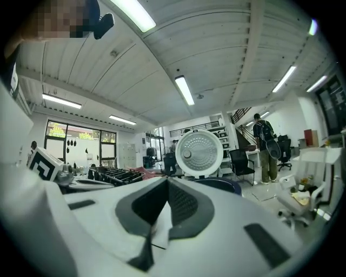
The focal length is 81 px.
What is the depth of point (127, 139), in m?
4.429
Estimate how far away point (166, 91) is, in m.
2.180
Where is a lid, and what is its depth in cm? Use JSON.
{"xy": [198, 153], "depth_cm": 44.8}
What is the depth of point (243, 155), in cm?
181.1
